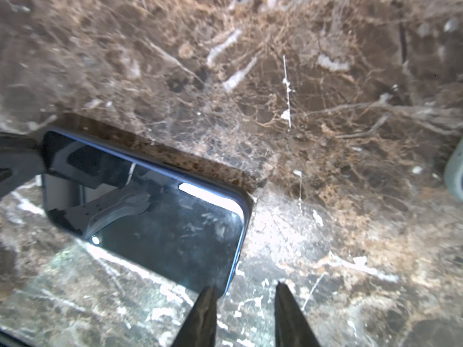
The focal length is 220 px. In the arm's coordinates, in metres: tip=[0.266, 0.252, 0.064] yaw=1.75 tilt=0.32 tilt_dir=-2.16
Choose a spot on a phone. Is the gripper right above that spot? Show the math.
Phone: at (169, 218)
Where the gripper would land: (261, 234)
Gap right in the image ≈ -0.057 m
Gap up in the image ≈ 0.010 m
Image right, in the arm's axes = (cos(yaw), sin(yaw)) = (cos(1.75), sin(1.75)) = (-0.178, 0.984)
Image up, in the arm's axes = (-sin(yaw), cos(yaw)) = (-0.984, -0.178)
Move = gap right × image right + gap up × image up = -0.057 × (-0.178, 0.984) + 0.010 × (-0.984, -0.178) = (0.000, -0.058) m
New position = tip + move = (0.266, 0.252) + (0.000, -0.058) = (0.266, 0.194) m
Length of the move = √(0.000² + (-0.058)²) = 0.058 m
Lined up (within 0.02 m)? 0.058 ≥ 0.02, so no
